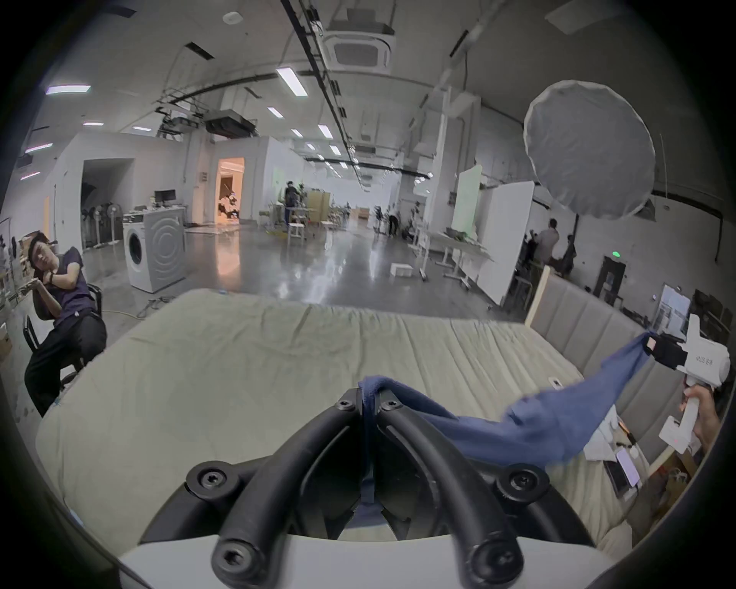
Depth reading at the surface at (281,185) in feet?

~21.6ft

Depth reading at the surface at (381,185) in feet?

~21.8ft

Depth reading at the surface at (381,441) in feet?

~0.3ft

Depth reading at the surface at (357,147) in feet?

~21.4ft

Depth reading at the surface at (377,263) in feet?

~12.9ft

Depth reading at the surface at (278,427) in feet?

~1.3ft

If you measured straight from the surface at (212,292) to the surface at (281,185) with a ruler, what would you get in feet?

~23.5ft

